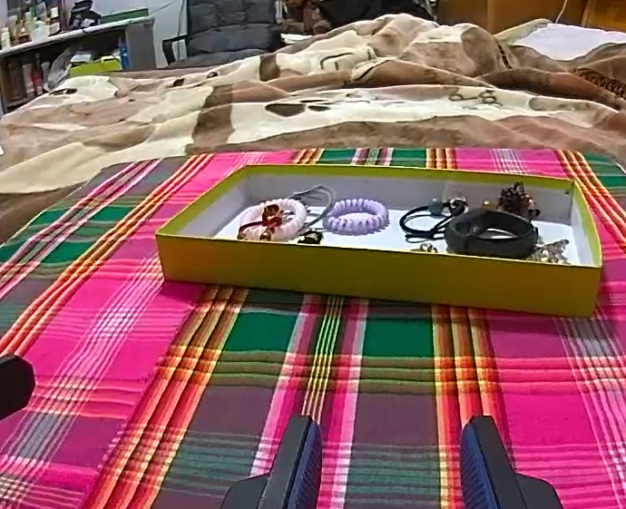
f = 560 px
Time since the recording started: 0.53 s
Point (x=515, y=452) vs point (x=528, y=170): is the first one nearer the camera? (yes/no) yes
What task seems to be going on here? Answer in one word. Sorting
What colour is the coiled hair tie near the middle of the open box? Light purple
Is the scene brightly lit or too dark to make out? It is brightly lit, and the main objects are easy to make out.
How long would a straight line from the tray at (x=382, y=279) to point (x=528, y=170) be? Around 286 mm, point to point.
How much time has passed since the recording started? 0.53 s
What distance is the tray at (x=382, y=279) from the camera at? I'd say 322 mm.
